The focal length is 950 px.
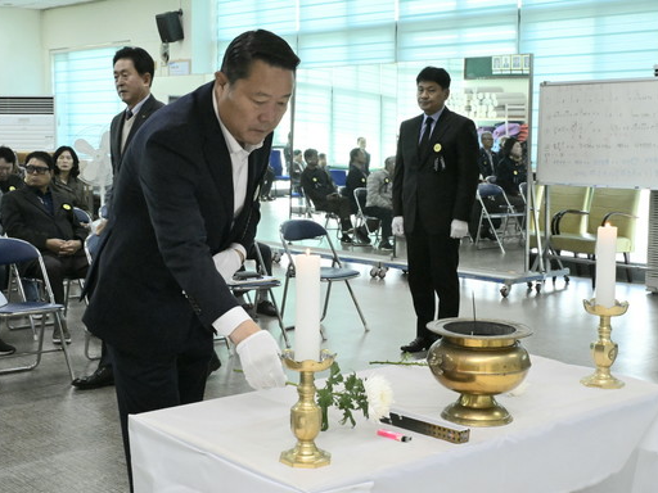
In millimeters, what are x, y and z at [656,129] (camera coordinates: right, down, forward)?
(2531, -910, 7312)

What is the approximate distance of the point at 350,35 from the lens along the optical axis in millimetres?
11467

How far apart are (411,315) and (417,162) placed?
1.74m

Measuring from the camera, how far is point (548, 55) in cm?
927

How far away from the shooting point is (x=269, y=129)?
6.17 feet

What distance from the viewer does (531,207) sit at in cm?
819

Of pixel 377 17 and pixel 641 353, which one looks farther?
pixel 377 17

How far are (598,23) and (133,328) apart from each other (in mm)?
7791

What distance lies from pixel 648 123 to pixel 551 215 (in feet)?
5.79

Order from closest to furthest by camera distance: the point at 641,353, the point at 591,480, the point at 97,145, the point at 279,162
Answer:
the point at 591,480 → the point at 641,353 → the point at 279,162 → the point at 97,145

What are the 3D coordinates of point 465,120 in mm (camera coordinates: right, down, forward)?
(777, -718, 5372)

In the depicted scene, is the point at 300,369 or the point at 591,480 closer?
the point at 300,369

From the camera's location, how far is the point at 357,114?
9334 millimetres

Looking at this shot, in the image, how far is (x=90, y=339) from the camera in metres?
5.99

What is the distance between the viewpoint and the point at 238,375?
16.7 ft

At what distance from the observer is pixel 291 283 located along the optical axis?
324 inches

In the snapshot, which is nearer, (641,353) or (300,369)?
(300,369)

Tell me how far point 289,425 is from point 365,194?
25.2ft

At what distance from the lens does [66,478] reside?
349 cm

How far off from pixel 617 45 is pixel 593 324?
3.32 metres

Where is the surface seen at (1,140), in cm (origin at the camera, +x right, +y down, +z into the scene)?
(-465, -151, 1354)

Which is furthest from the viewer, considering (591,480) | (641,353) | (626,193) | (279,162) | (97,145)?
(97,145)

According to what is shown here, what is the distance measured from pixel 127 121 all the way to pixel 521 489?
3.28 m
